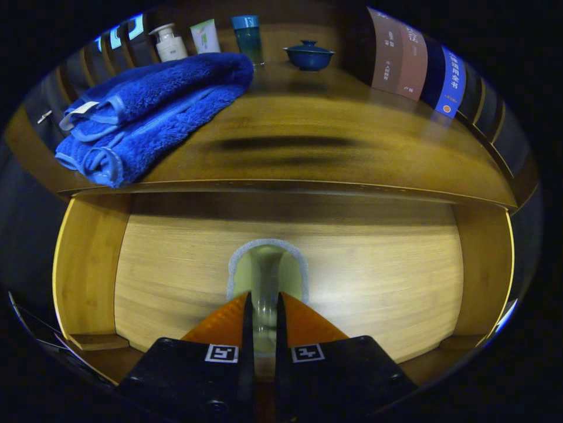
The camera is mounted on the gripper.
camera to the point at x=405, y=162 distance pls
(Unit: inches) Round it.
4
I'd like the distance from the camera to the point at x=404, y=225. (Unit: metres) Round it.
0.21
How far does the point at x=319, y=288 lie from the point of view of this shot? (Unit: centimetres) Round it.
18
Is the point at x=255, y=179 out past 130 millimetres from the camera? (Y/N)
N
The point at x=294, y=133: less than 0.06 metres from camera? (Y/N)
N
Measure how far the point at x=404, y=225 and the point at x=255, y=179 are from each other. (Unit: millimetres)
207
